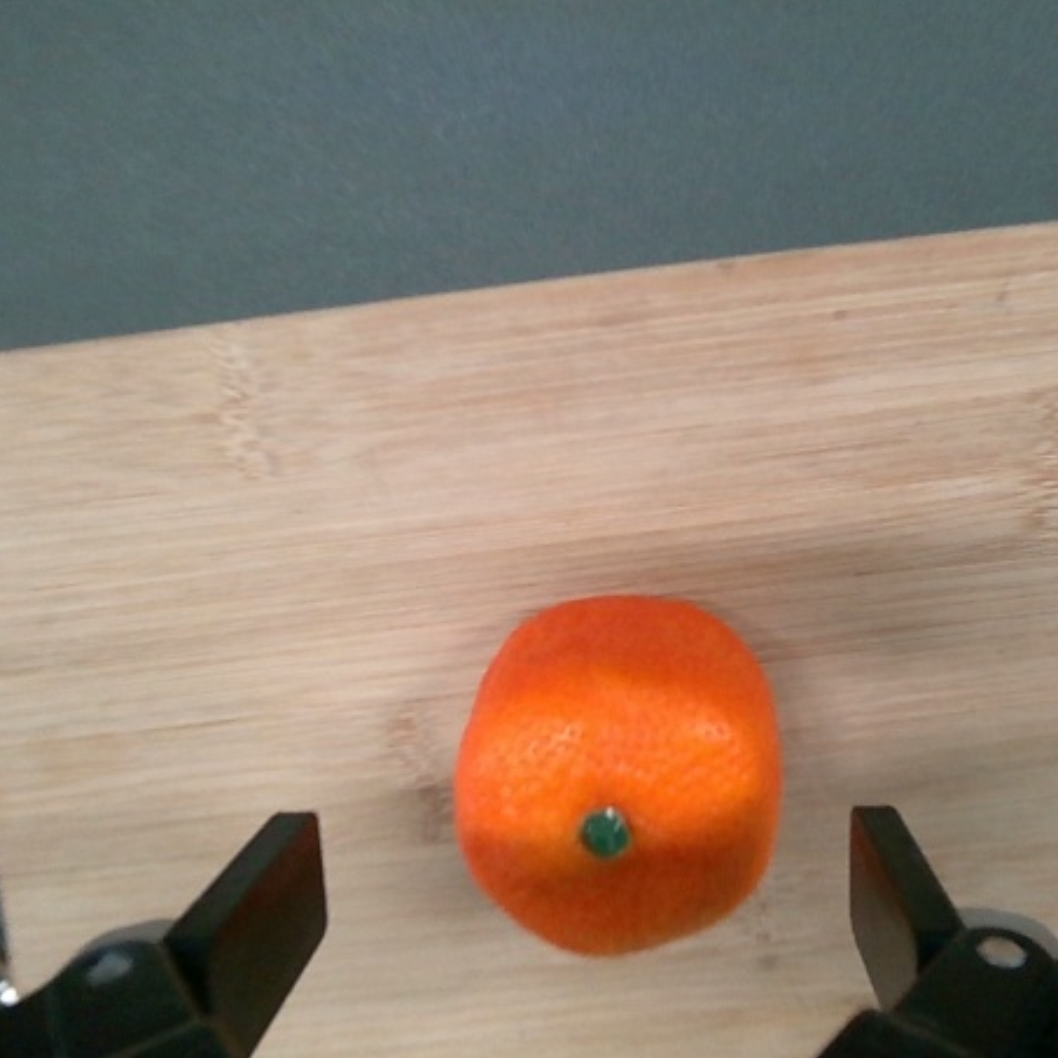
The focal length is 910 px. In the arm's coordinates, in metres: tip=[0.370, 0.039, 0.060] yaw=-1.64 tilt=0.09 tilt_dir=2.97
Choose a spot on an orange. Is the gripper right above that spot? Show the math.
Orange: pixel (617, 783)
Going straight down, the gripper lands at: (590, 868)
Error right in the picture ≈ 0.006 m
Error up in the picture ≈ 0.016 m
Picture right, in the arm's axes = (cos(yaw), sin(yaw)) = (cos(-1.64), sin(-1.64)) = (-0.069, -0.998)
Picture up, in the arm's axes = (-sin(yaw), cos(yaw)) = (0.998, -0.069)
Move = error right × picture right + error up × picture up = 0.006 × (-0.069, -0.998) + 0.016 × (0.998, -0.069) = (0.016, -0.007) m
Target = tip + move = (0.370, 0.039) + (0.016, -0.007) = (0.386, 0.032) m
Distance to move = √(0.016² + (-0.007)²) = 0.017 m
Lined up (within 0.02 m)? 0.017 < 0.02, so yes
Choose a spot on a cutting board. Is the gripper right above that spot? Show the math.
Cutting board: pixel (979, 475)
Going straight down, the gripper lands at: (590, 868)
Error right in the picture ≈ 0.086 m
Error up in the picture ≈ 0.064 m
Picture right, in the arm's axes = (cos(yaw), sin(yaw)) = (cos(-1.64), sin(-1.64)) = (-0.069, -0.998)
Picture up, in the arm's axes = (-sin(yaw), cos(yaw)) = (0.998, -0.069)
Move = error right × picture right + error up × picture up = 0.086 × (-0.069, -0.998) + 0.064 × (0.998, -0.069) = (0.058, -0.090) m
Target = tip + move = (0.370, 0.039) + (0.058, -0.090) = (0.428, -0.051) m
Distance to move = √(0.058² + (-0.090)²) = 0.107 m
Lined up (within 0.02 m)? 0.107 ≥ 0.02, so no
